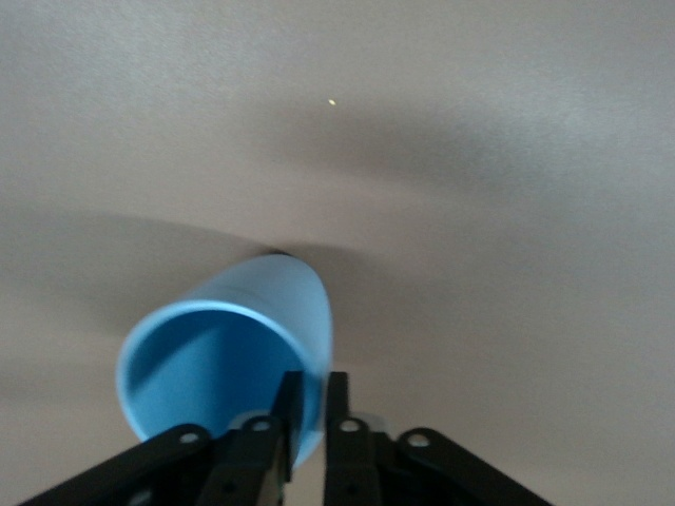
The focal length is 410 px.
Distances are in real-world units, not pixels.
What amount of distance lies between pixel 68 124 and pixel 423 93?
186 millimetres

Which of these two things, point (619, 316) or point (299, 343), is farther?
point (619, 316)

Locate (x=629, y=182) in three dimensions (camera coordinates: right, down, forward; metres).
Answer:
(0.177, -0.046, 0.249)

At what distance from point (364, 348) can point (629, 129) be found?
208 millimetres

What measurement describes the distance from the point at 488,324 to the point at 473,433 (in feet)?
0.317

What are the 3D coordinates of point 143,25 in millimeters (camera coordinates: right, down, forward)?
(-95, -112, 196)

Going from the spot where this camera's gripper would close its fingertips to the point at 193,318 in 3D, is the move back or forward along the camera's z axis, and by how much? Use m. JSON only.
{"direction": "forward", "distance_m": 0.028}

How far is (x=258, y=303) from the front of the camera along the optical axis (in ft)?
0.493

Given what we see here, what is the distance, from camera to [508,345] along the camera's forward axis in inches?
11.21

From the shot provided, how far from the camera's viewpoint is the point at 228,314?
0.221 m

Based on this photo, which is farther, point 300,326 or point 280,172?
point 280,172

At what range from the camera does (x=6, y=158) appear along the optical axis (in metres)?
0.212

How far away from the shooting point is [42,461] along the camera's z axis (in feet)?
0.934

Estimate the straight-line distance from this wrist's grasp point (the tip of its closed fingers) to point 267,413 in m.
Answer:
0.033

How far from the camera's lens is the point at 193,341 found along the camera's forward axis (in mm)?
193

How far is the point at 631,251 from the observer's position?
0.267 m

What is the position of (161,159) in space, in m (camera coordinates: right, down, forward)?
(-0.096, -0.053, 0.219)

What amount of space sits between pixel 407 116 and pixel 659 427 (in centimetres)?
32.6

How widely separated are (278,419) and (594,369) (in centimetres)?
27.4

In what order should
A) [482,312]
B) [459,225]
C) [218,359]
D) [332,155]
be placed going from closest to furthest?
1. [218,359]
2. [332,155]
3. [459,225]
4. [482,312]

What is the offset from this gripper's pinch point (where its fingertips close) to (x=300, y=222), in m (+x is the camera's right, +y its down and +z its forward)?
(-0.013, -0.082, 0.075)

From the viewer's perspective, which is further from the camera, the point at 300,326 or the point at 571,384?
the point at 571,384

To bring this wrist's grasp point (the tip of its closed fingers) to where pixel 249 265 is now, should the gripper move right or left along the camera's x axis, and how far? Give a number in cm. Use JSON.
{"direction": "left", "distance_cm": 3.7}

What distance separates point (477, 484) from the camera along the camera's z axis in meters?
0.094

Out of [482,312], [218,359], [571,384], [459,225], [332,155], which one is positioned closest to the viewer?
[218,359]

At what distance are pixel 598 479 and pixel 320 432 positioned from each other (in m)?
0.319

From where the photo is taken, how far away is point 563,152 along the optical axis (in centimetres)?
23.8
